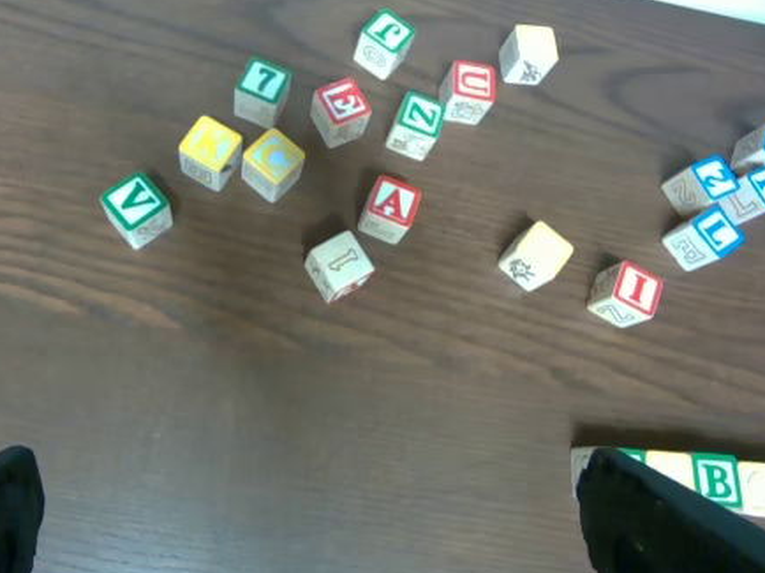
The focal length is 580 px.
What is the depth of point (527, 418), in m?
0.365
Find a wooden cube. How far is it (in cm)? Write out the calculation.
Pixel: (534, 260)
Edges: (516, 280), (556, 233)
Size in the image = √((556 - 516)² + (280 - 233)²) = 62 px
Physical size ≈ 3.9 cm
Distance from the camera = focal length × physical size / size in the image = 580 × 3.9 / 62 = 36.5 cm
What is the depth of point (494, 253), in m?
0.397
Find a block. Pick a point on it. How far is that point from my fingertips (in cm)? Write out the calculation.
Where the fingertips would meet: at (300, 481), depth ≈ 9.5 cm
Block: at (339, 267), depth ≈ 34.5 cm
Ahead = object depth - fingertip depth = 34.5 - 9.5 = 25.0 cm
Right of the fingertips ≈ 2.1 cm
Down from the fingertips ≈ -4.1 cm
Straight-line distance = √(ahead² + right² + down²) = √(25.0² + 2.1² + (-4.1)²) = 25.4 cm
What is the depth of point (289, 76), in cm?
38.1
